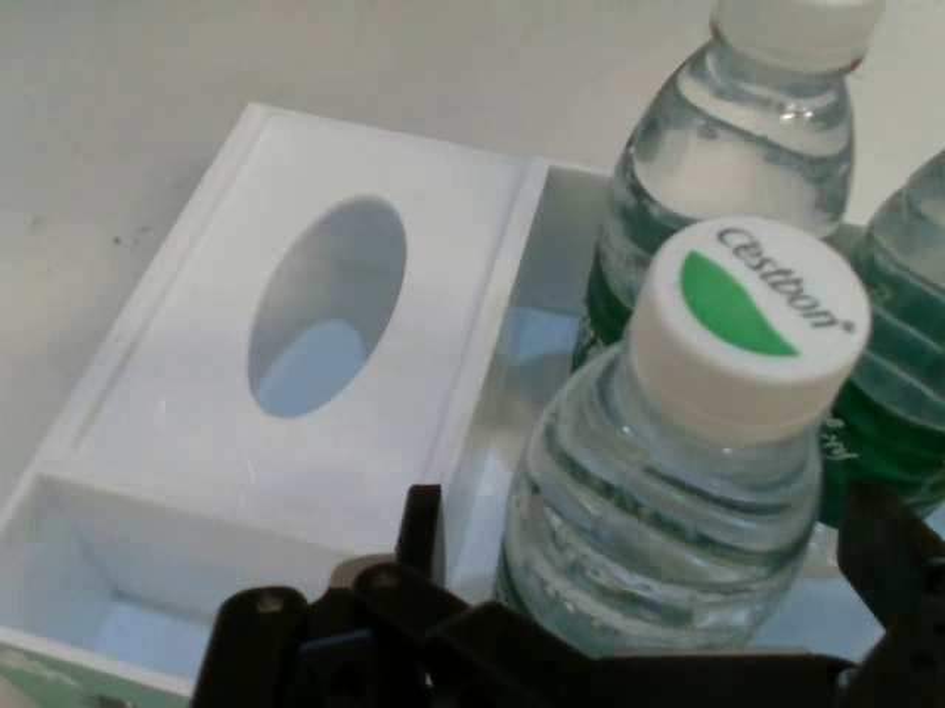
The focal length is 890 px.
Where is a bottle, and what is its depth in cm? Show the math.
Location: (665, 497)
Endpoints: (555, 397), (818, 481)
Apparent size = sqrt((818 - 555)^2 + (481 - 397)^2) = 276 px
True size: about 4.8 cm
Distance = focal length * true size / apparent size = 890 * 4.8 / 276 = 15.5 cm
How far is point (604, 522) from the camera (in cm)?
15.6
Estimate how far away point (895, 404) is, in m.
0.23
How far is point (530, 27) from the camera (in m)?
0.48
